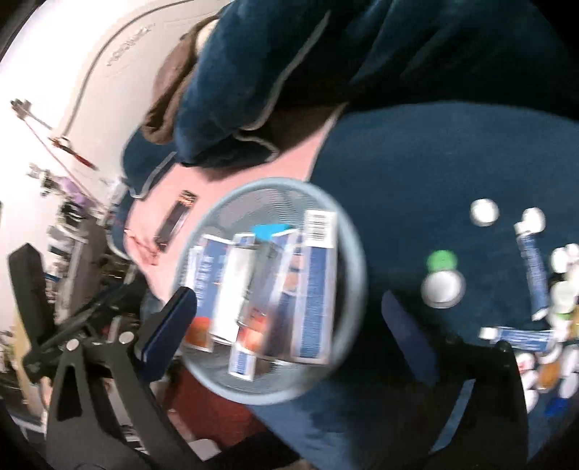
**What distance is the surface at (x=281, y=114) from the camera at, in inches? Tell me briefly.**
The z-distance from the camera to the surface at (x=281, y=114) is 16.8 inches.

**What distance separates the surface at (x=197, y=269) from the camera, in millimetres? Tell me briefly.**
The estimated depth of the surface at (x=197, y=269) from the camera is 209 millimetres.

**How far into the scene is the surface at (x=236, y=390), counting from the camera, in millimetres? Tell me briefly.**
The depth of the surface at (x=236, y=390) is 166 millimetres.

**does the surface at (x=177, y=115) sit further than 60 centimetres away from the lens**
No.

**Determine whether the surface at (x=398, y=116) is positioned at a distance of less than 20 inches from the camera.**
Yes.

